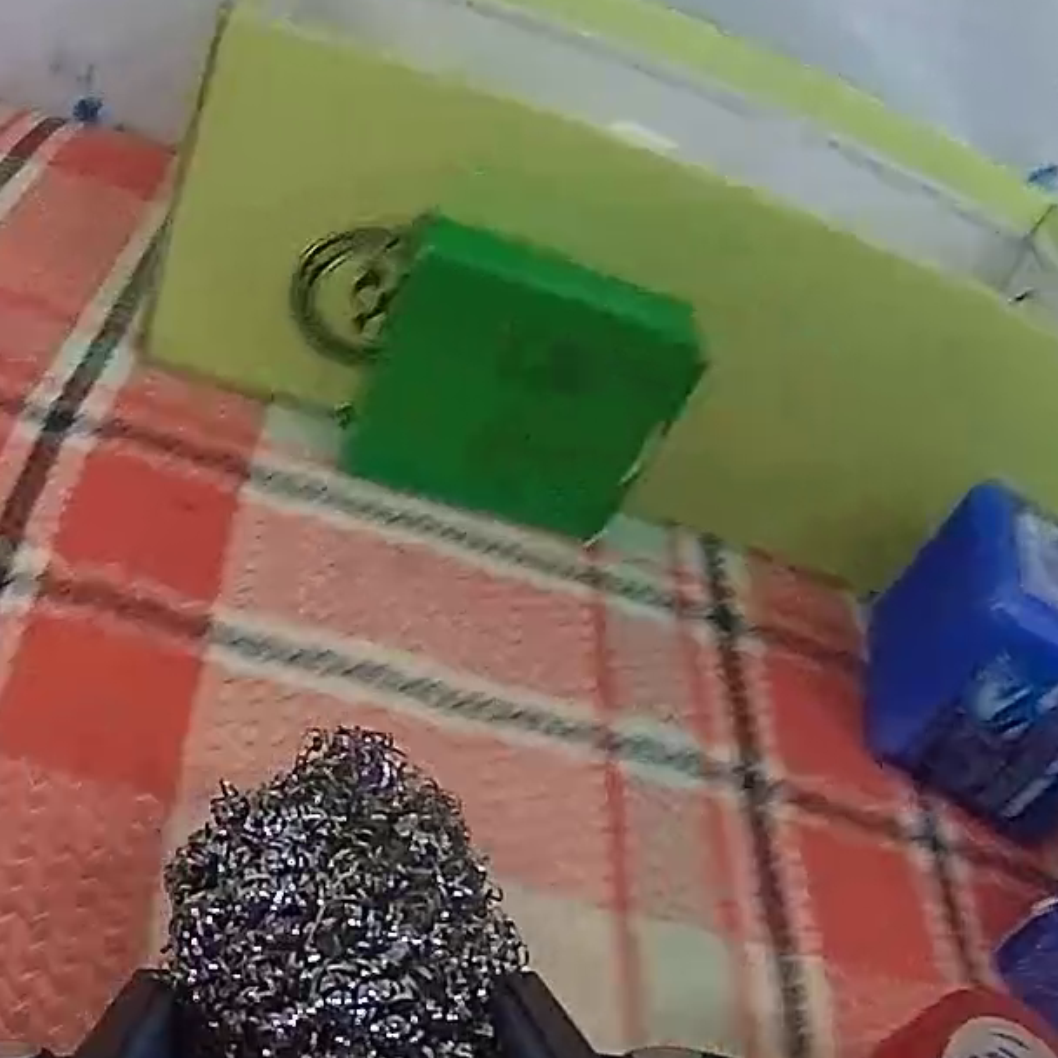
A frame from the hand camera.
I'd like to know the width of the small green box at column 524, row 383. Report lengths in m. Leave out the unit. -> 0.062
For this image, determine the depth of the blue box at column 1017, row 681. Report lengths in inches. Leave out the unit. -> 9.8
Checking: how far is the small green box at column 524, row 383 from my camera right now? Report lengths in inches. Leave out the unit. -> 10.3
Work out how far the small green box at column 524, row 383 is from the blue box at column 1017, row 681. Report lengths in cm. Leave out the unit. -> 12.3
